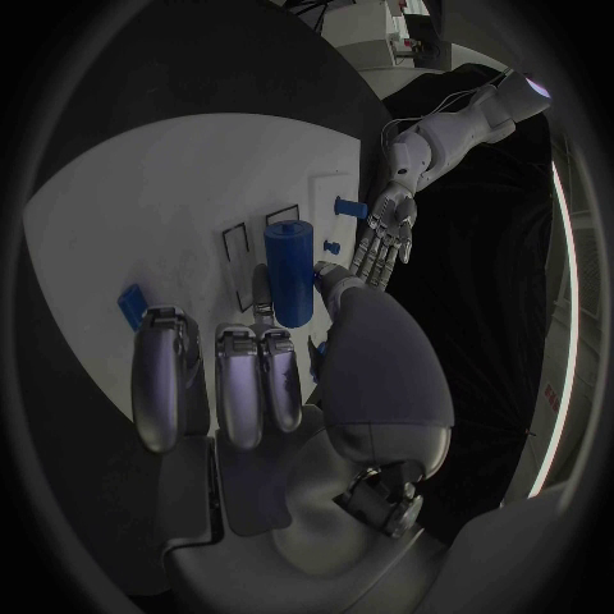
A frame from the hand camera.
quick q: the point at [230, 302] farther from cam than the point at [312, 174]? Reply YES or NO.
Answer:
NO.
From the camera, how far is the point at [172, 237]? I need it in centimeters. Just the number.
Answer:
8.6
What is the depth value of the point at [228, 207]? I need it in centimeters. Just the number.
Answer:
11.2
Is the gap between the camera and the point at [238, 284] smaller than 30 cm? Reply YES or NO.
Answer:
YES.
does the point at [399, 178] sit closer to the lens than the point at [221, 256] does
Reply YES or NO.
Answer:
NO.
